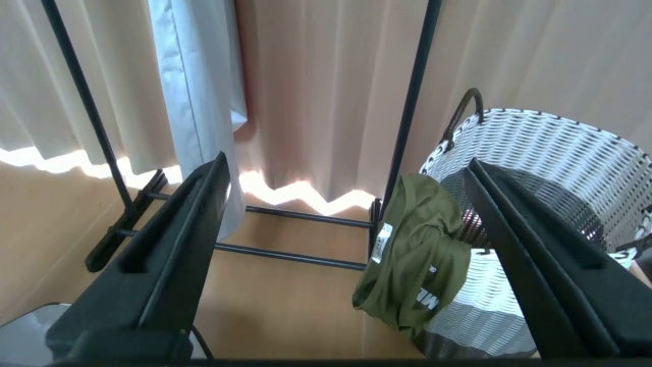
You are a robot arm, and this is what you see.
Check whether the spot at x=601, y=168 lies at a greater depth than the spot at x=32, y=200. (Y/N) N
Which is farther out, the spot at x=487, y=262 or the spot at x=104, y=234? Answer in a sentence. My answer is the spot at x=104, y=234.
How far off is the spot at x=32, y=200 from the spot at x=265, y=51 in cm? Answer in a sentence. They're about 84.4 cm apart.
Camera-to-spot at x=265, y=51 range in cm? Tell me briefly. About 82.5 cm from the camera.
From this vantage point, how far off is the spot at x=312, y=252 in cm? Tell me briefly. 92.6 cm from the camera.
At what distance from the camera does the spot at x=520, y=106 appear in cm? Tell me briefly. Maybe 83.3 cm.
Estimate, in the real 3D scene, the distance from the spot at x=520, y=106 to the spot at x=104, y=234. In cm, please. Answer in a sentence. My estimate is 116.1 cm.
